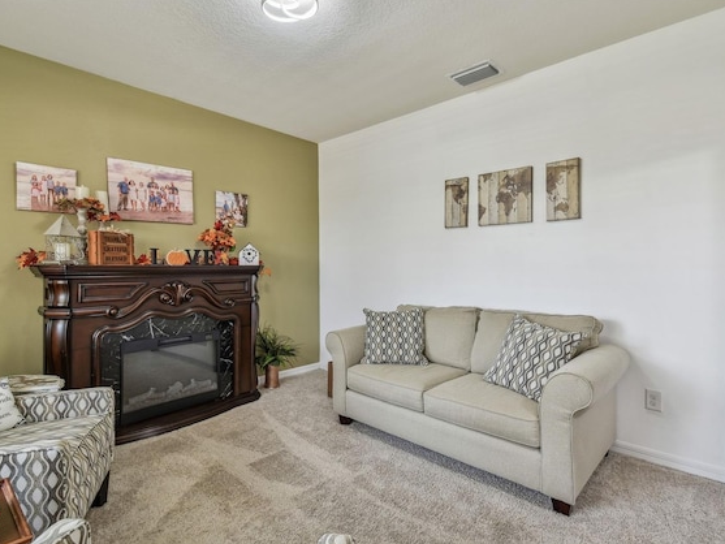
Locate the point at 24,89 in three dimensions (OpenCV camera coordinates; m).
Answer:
(-2.34, -1.27, 2.64)

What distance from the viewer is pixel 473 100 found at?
3.27 metres

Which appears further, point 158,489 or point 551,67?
point 551,67

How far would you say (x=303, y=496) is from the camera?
2.06 m

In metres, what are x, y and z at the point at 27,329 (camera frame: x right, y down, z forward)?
(-2.34, 0.40, 2.68)

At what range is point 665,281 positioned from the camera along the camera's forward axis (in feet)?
7.97

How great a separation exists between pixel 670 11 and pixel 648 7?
0.53ft

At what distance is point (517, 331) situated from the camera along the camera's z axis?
2.50 m

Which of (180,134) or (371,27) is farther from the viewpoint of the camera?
(180,134)

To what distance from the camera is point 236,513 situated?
6.33ft

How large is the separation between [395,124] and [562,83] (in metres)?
1.55

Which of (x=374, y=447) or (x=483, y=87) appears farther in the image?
(x=483, y=87)

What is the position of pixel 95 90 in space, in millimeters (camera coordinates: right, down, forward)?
(-2065, -1404, 2961)

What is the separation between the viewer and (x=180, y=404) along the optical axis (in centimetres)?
312

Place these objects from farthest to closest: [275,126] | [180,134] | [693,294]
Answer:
[275,126] → [180,134] → [693,294]

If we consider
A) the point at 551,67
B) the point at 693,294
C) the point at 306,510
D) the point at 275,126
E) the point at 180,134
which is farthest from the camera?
the point at 275,126

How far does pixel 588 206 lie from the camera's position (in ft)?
8.89

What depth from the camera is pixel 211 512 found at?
1.93 m

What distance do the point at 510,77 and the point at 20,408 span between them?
12.4 feet

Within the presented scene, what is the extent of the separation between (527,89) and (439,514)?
116 inches

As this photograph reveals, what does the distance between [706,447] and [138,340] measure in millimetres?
3795

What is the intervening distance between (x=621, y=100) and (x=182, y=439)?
380 centimetres

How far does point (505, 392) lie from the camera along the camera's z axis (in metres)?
2.31
